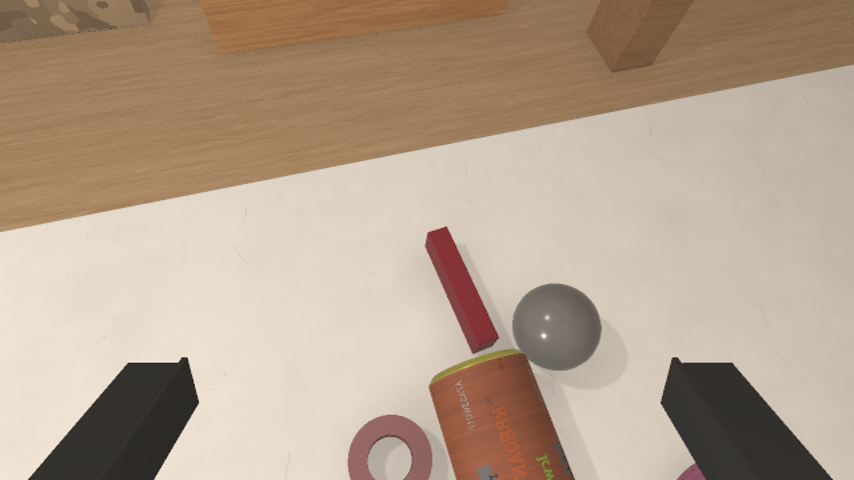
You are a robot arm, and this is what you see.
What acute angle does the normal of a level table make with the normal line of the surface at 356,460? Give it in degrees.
approx. 0 degrees
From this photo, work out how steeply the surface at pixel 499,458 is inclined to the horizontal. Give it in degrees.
approx. 21 degrees
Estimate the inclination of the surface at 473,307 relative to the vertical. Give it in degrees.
approx. 90 degrees
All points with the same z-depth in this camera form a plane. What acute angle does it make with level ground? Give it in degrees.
approx. 27 degrees
